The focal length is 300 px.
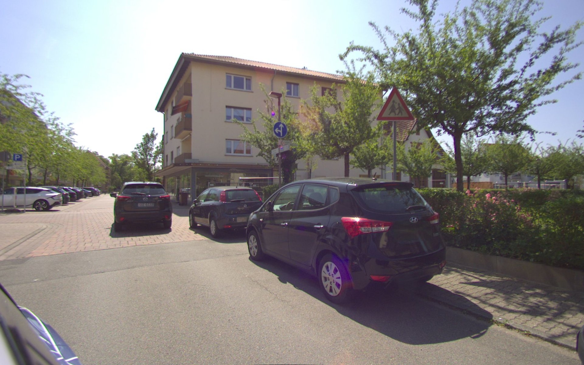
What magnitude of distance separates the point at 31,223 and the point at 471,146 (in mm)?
25977

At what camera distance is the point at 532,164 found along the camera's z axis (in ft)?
80.0

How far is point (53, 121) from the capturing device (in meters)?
34.2

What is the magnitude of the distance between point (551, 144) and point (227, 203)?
27638mm

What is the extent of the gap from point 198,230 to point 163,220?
4.97 feet

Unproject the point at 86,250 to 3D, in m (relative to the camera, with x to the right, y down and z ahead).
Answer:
(-5.04, 1.68, 7.61)

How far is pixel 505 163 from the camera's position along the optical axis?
72.7 feet

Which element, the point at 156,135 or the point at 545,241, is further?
the point at 156,135

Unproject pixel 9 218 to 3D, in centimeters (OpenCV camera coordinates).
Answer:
(-1446, 190, 1581)

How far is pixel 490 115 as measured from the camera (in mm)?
5874

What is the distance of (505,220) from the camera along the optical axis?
5306mm

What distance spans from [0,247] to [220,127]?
19.1m

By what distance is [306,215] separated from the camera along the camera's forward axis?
15.2 feet

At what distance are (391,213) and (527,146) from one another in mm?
23661

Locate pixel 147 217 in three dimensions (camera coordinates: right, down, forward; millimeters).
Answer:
(-4478, 1120, 9684)

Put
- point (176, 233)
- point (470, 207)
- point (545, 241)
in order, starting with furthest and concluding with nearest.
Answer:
1. point (176, 233)
2. point (470, 207)
3. point (545, 241)

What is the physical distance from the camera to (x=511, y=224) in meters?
5.17

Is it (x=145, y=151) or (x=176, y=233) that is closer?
(x=176, y=233)

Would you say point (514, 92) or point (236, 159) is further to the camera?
point (236, 159)

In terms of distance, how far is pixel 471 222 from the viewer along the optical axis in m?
5.71

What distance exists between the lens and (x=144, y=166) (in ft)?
124

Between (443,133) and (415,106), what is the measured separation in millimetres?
1182

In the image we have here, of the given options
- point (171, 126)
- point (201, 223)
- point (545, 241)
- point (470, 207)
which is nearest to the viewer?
point (545, 241)
